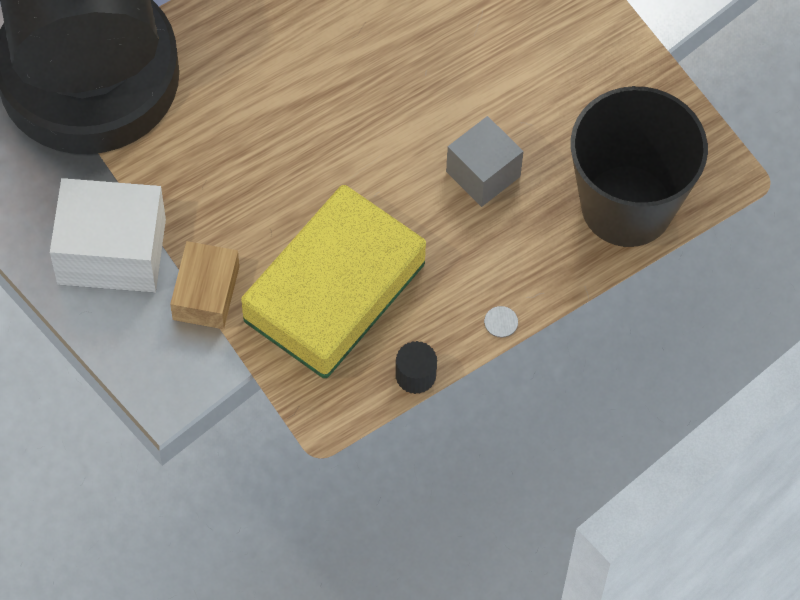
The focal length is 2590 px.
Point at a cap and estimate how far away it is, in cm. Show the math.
Location: (416, 367)
Endpoints: (416, 341), (416, 393)
Size in the image = 393 − 341 = 52 px
Physical size ≈ 3.4 cm
Depth = focal length × physical size / size in the image = 2590 × 3.4 / 52 = 169.3 cm
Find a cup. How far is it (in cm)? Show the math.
Location: (636, 162)
Endpoints: (588, 225), (672, 95)
Size in the image = √((672 − 588)² + (225 − 95)²) = 155 px
Physical size ≈ 10.4 cm
Depth = focal length × physical size / size in the image = 2590 × 10.4 / 155 = 173.8 cm
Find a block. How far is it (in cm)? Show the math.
Location: (108, 235)
Endpoints: (53, 230), (162, 239)
Size in the image = √((162 − 53)² + (239 − 230)²) = 109 px
Physical size ≈ 7.2 cm
Depth = focal length × physical size / size in the image = 2590 × 7.2 / 109 = 171.1 cm
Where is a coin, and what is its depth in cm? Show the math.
Location: (501, 321)
Endpoints: (484, 322), (517, 322)
Size in the image = 517 − 484 = 33 px
Physical size ≈ 2.2 cm
Depth = focal length × physical size / size in the image = 2590 × 2.2 / 33 = 172.7 cm
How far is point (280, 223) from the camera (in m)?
1.74
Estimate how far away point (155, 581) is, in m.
2.31
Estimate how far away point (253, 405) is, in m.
2.38
